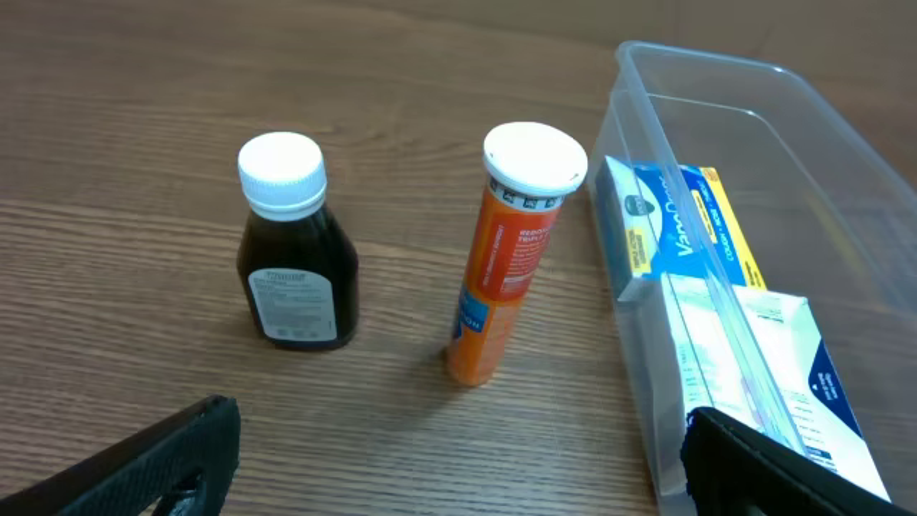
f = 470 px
Give me the fingertip distance to the container near x=536, y=159. Use m. A rough figure will do. Return JSON.
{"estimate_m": 0.09}

Give me the fingertip distance to the brown bottle near x=297, y=255. Use m. A rough figure will do. Return JSON.
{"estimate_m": 0.12}

Give me the fingertip distance to the white cap near x=281, y=164. Use m. A rough figure will do. Return JSON.
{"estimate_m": 0.12}

